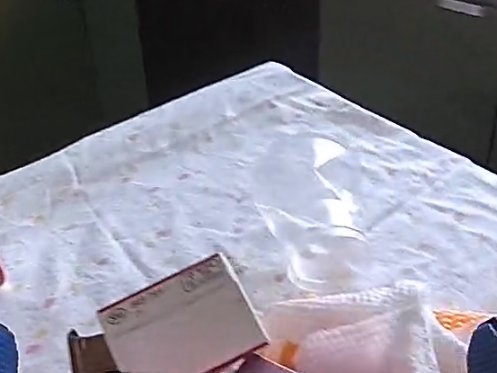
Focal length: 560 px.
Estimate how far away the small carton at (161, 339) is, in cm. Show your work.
Real span ≈ 5.4 cm
Opposite edges: (114, 363), (247, 297)
Span in the image = √((247 − 114)² + (363 − 297)²) = 148 px
Depth = focal length × real span / span in the image = 560 × 5.4 / 148 = 20.4 cm
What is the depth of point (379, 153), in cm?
48.1
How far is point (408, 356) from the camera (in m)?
0.231
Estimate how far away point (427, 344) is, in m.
0.238
